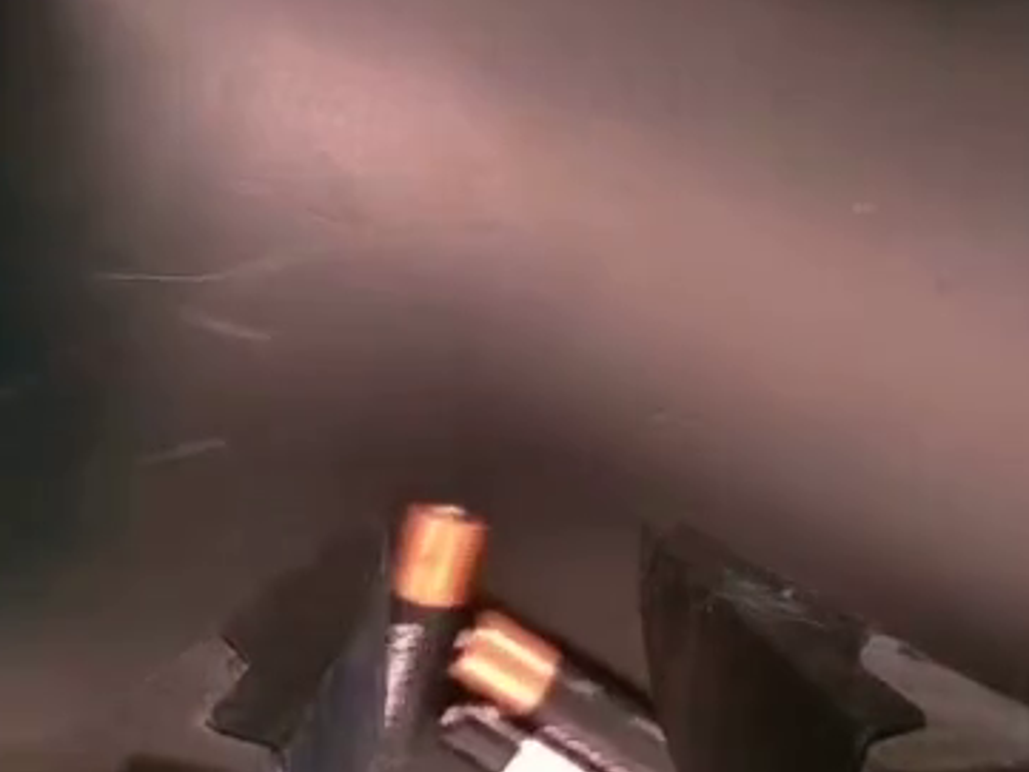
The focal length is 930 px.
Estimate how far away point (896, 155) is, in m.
0.179
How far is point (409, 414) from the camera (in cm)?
18.5
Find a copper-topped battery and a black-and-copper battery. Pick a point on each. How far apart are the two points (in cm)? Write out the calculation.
Copper-topped battery: pixel (443, 534), depth ≈ 17.7 cm
Black-and-copper battery: pixel (588, 719), depth ≈ 18.4 cm
Difference in the image plane ≈ 4.8 cm
Depth difference = 18.4 - 17.7 = 0.7 cm
Total distance = sqrt(difference in the image plane^2 + depth difference^2) = sqrt(4.8^2 + 0.7^2) = 4.9 cm
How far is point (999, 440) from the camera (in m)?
0.181
